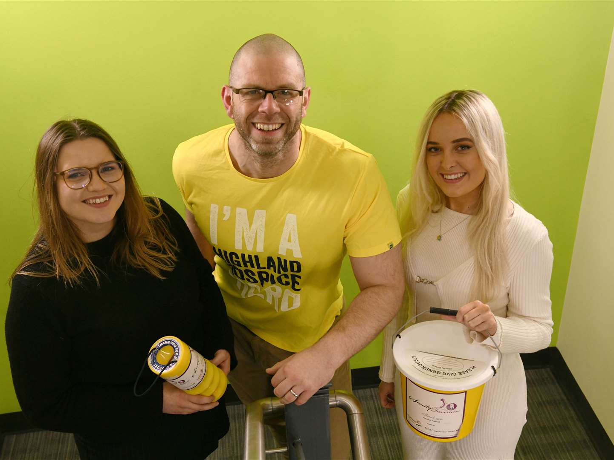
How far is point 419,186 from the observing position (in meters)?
1.73

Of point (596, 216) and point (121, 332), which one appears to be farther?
point (596, 216)

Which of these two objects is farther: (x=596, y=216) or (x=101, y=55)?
(x=596, y=216)

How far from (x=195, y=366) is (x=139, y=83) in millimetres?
1262

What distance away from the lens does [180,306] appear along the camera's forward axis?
62.9 inches

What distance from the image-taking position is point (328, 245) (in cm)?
171

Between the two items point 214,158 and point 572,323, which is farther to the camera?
point 572,323

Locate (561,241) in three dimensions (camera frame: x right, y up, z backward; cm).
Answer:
(129, -6, -274)

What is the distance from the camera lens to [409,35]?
221 cm

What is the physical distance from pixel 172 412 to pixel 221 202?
66 cm

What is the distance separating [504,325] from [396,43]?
4.07 ft

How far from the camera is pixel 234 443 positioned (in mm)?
2695

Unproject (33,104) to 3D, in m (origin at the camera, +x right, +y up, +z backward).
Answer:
(-1.08, 0.50, -2.14)

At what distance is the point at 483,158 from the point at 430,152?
0.57ft

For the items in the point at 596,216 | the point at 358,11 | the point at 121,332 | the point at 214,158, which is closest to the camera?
the point at 121,332

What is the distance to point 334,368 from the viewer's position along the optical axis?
149 cm

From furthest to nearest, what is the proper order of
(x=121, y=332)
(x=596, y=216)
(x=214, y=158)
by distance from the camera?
(x=596, y=216)
(x=214, y=158)
(x=121, y=332)

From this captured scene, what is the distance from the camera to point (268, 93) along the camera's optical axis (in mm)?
1588

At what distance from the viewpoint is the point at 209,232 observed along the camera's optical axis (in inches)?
71.6

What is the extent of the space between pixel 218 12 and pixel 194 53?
0.19m

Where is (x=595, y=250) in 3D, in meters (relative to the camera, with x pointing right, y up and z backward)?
(1.36, -0.10, -2.56)

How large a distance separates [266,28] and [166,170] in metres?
0.74

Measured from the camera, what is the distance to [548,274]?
160cm
